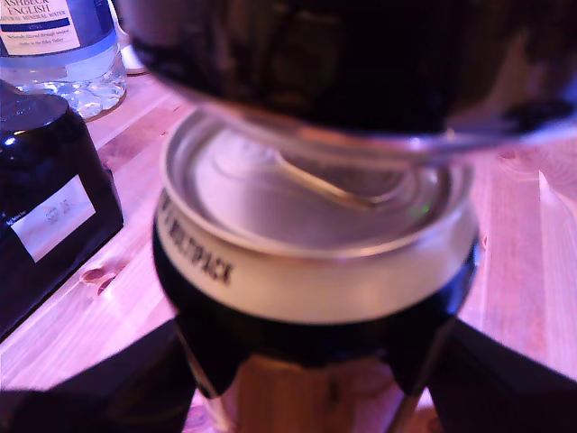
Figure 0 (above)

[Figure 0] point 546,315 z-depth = 32 cm.
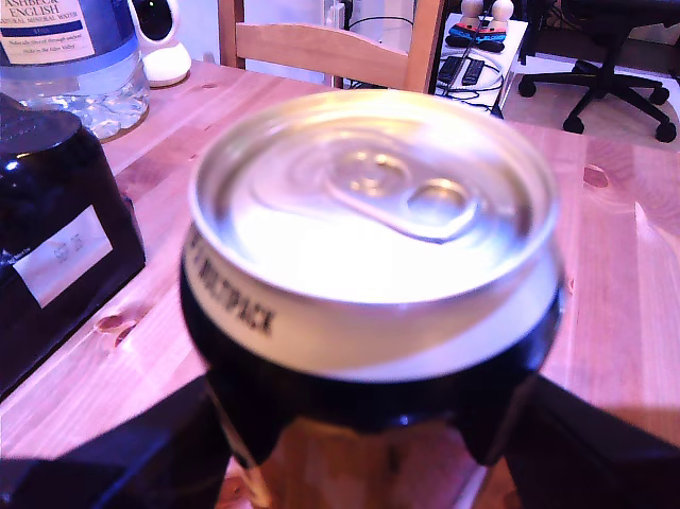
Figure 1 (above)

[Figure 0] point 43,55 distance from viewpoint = 44 cm.
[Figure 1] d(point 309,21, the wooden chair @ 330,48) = 60 cm.
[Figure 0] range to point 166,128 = 51 cm.
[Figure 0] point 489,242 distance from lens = 37 cm.
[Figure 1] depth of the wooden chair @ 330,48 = 70 cm.
